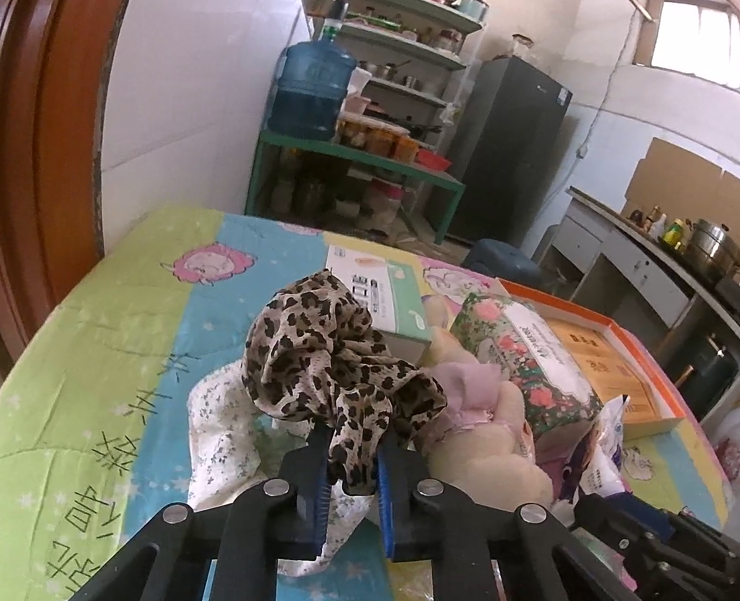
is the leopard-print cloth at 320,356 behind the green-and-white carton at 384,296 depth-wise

No.

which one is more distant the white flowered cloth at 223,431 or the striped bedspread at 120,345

The striped bedspread.

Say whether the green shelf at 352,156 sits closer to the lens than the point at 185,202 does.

No.

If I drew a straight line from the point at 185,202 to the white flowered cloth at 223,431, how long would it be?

538 millimeters.

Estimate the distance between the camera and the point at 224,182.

781 millimeters.

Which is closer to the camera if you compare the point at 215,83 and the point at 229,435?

The point at 229,435.

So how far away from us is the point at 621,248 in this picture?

1071 millimeters.

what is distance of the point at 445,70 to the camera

2098 millimeters.

